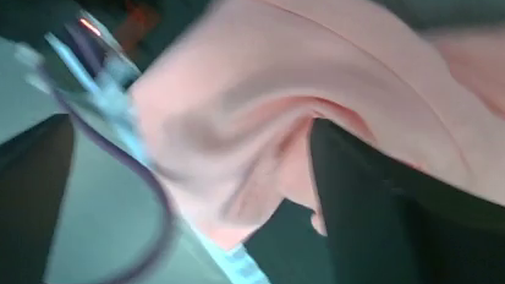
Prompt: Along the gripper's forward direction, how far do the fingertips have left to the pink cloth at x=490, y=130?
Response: around 2.8 cm

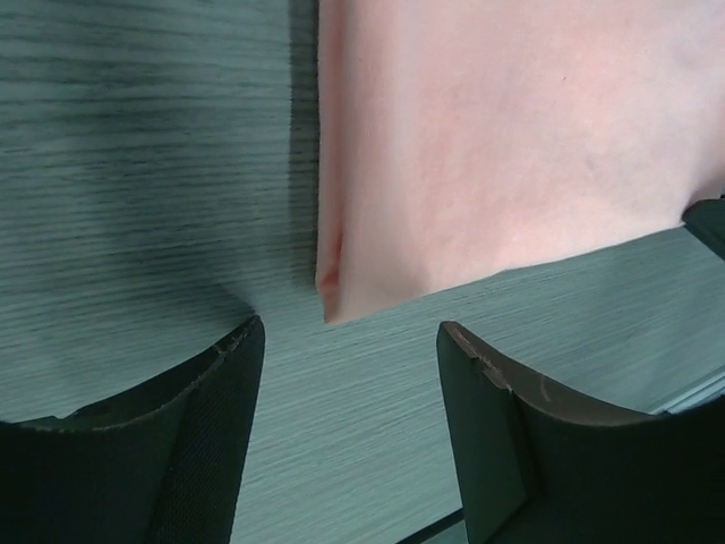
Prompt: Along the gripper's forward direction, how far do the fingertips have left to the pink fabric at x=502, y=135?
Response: around 5.5 cm

